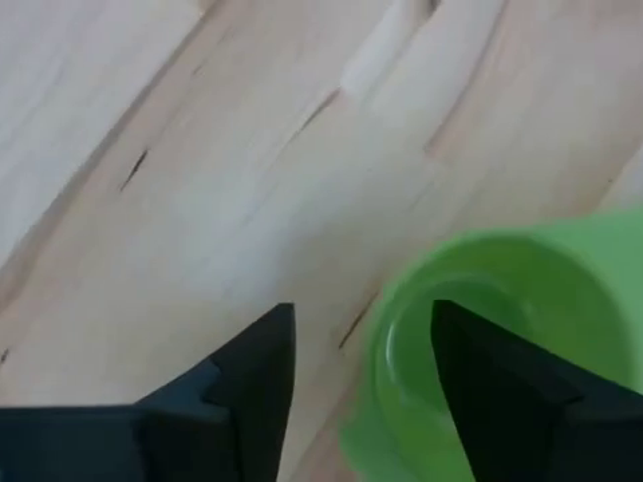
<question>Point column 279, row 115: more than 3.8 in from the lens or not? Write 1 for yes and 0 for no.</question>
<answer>1</answer>
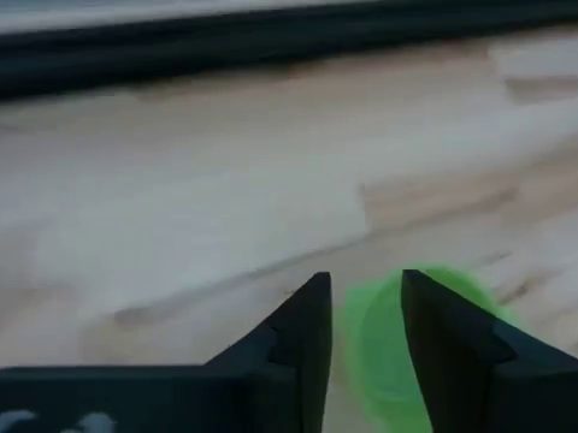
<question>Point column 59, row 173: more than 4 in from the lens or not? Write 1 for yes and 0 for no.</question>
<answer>1</answer>
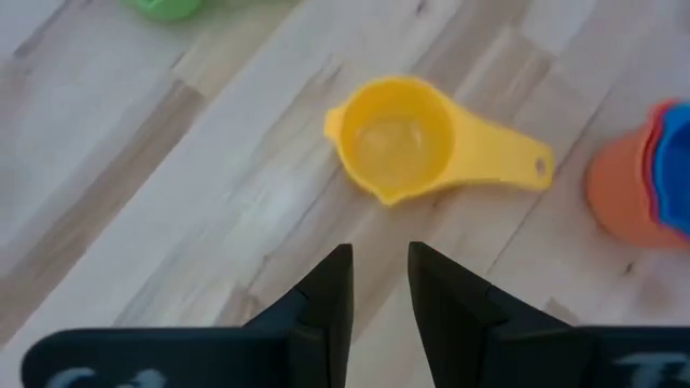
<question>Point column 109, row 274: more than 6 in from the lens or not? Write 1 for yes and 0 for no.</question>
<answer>1</answer>
